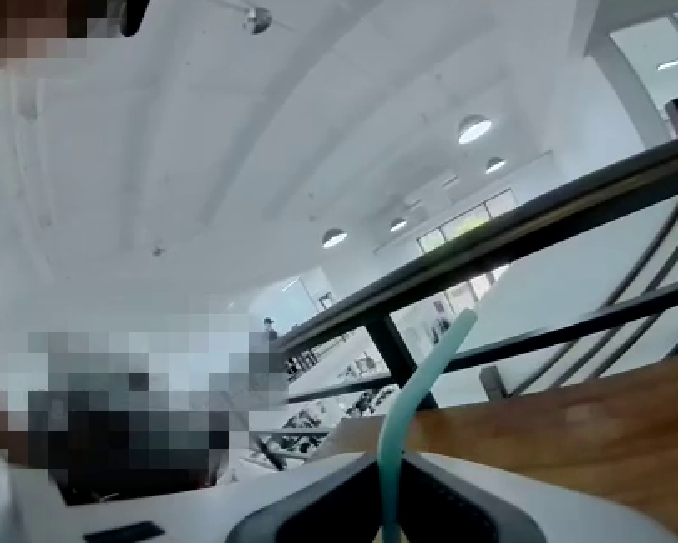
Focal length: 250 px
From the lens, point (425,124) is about 464 cm away.
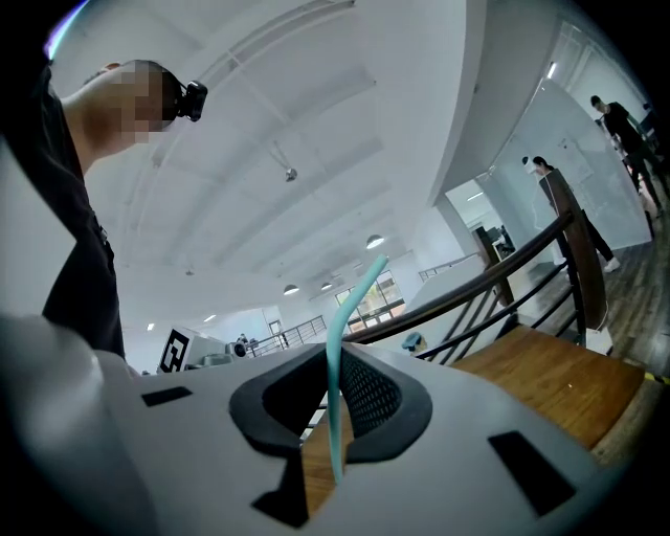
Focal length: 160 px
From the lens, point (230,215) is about 303 cm away.
